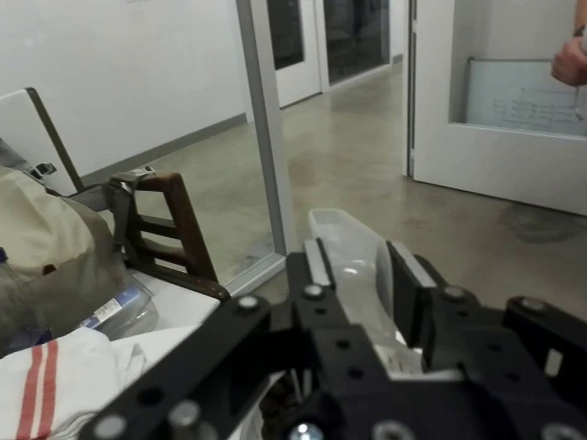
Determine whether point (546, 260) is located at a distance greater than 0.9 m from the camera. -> yes
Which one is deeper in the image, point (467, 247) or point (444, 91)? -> Looks like point (444, 91).
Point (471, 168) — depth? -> I'd estimate 2.30 m.
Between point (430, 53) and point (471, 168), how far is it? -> It comes to 0.60 m.
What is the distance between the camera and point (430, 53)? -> 2.20 m or so.
